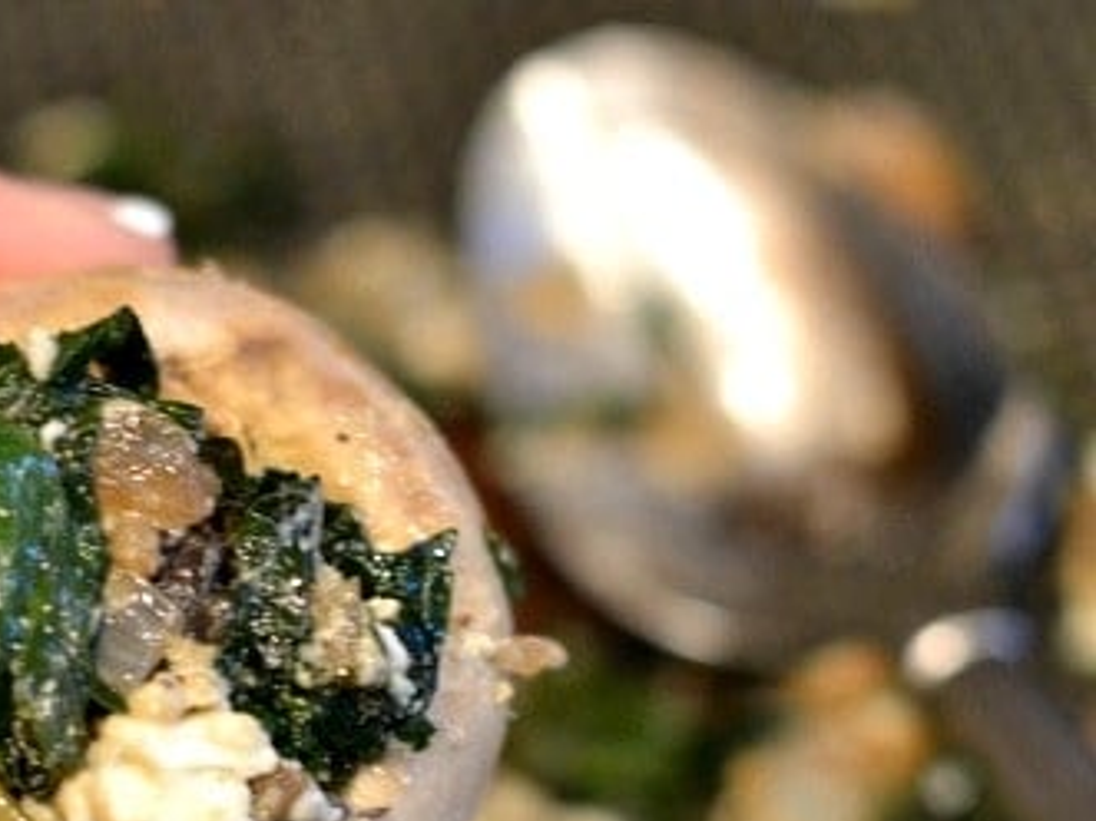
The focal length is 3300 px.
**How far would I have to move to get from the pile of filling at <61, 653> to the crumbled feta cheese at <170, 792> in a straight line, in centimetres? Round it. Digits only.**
1

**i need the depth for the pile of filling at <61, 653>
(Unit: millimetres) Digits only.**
173

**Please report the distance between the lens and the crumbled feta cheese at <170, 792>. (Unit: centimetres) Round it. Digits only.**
17

